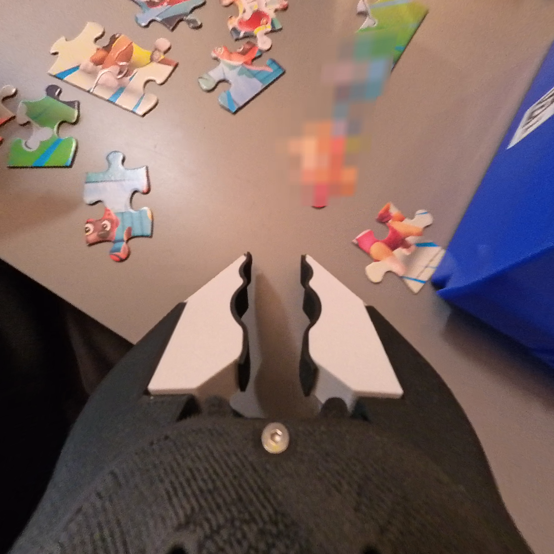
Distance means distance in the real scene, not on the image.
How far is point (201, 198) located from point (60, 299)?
16.5 centimetres

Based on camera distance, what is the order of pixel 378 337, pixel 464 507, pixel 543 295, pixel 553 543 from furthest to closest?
1. pixel 553 543
2. pixel 543 295
3. pixel 378 337
4. pixel 464 507

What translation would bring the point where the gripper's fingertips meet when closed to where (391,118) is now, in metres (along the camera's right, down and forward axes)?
(0.094, -0.116, 0.038)

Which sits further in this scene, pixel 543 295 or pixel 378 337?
pixel 543 295

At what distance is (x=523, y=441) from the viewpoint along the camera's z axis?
15.0 centimetres

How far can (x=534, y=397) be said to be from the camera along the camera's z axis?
0.508ft

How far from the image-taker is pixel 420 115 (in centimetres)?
19.2

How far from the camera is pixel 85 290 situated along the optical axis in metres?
0.159

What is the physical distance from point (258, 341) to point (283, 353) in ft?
0.061

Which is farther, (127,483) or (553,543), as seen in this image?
(553,543)

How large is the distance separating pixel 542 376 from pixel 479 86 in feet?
0.766

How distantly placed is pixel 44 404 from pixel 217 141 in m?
0.250

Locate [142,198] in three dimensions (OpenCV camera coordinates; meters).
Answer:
(-0.100, -0.059, 0.173)

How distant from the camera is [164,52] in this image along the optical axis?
19.7 cm

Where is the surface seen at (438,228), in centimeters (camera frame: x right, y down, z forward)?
(12.2, -3.6, 17.5)

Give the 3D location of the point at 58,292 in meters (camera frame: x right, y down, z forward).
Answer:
(-0.149, 0.011, 0.159)

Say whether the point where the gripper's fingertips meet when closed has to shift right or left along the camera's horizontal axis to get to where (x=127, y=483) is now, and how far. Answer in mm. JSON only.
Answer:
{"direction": "left", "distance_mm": 28}

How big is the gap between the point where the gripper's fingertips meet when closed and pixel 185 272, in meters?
0.067

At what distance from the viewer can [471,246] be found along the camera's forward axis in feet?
0.451

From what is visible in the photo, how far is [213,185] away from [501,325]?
0.203 metres

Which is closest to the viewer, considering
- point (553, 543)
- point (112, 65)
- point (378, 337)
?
point (378, 337)

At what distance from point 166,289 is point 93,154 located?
12.2 cm

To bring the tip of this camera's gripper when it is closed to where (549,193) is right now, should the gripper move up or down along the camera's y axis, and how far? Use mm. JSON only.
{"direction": "up", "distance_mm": 22}

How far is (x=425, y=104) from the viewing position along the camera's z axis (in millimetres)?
194

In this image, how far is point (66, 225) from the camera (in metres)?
0.167

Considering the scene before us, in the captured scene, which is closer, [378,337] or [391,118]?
[378,337]

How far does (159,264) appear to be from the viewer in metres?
0.164
